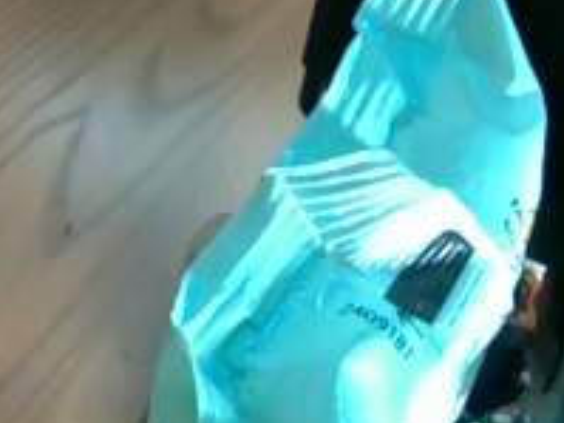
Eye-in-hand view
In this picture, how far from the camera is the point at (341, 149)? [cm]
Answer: 9.7 centimeters.
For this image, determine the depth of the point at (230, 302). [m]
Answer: 0.086 meters.
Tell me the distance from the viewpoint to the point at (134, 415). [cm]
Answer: 47.2 centimeters.
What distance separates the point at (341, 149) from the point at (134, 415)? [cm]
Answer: 39.9 centimeters.
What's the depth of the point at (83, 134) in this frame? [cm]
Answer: 40.5 centimeters.
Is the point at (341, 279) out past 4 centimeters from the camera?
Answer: Yep.
